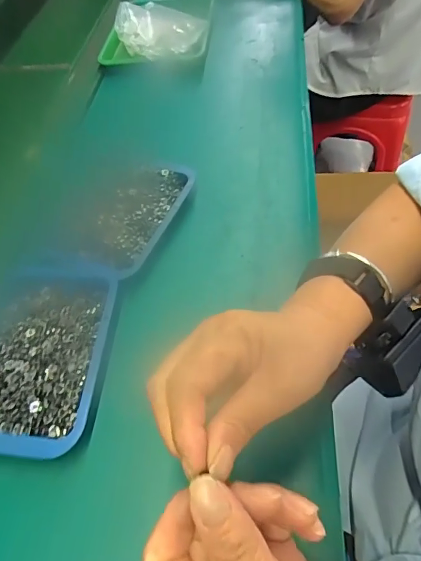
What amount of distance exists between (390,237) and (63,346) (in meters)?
0.275

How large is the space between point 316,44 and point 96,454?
1010 mm

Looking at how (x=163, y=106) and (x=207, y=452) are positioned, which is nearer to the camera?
(x=207, y=452)

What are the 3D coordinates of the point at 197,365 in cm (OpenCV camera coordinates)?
(-0.7, 4.0, 20.3)

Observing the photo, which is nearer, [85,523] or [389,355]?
[389,355]

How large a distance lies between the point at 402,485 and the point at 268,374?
24.8cm

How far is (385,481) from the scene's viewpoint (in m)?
0.406

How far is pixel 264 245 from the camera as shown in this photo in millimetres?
408

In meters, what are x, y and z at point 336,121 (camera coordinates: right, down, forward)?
(0.337, -0.429, 1.089)

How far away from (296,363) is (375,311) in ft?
0.286

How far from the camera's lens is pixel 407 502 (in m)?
0.376

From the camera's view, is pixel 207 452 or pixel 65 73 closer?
pixel 207 452

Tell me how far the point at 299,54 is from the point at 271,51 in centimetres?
4.5

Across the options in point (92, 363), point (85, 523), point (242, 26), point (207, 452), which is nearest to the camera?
point (207, 452)

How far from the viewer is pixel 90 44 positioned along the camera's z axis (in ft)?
2.191

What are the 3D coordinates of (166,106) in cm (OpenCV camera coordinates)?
(-6.7, -26.9, 60.5)

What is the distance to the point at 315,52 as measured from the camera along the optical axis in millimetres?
965

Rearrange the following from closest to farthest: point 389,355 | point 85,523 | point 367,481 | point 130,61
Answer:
point 389,355 < point 85,523 < point 367,481 < point 130,61

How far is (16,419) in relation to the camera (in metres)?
0.309

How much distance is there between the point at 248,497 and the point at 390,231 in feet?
0.721

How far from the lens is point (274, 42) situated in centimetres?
62.8

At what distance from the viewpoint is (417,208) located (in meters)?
0.322

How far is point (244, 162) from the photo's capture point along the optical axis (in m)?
0.478
